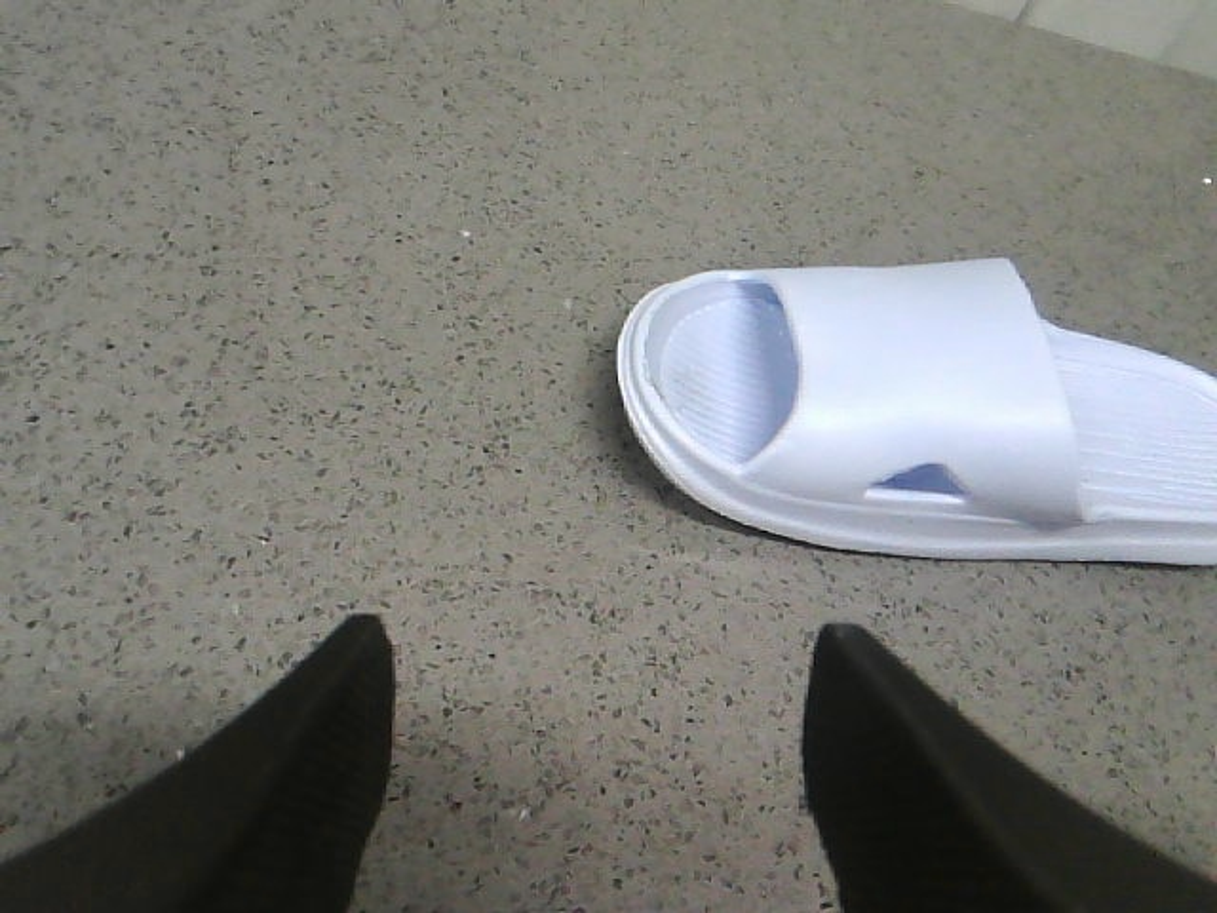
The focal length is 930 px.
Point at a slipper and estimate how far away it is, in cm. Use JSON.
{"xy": [898, 409], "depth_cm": 26.8}
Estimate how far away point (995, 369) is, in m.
0.275
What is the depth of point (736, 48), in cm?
43.7
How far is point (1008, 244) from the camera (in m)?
0.404
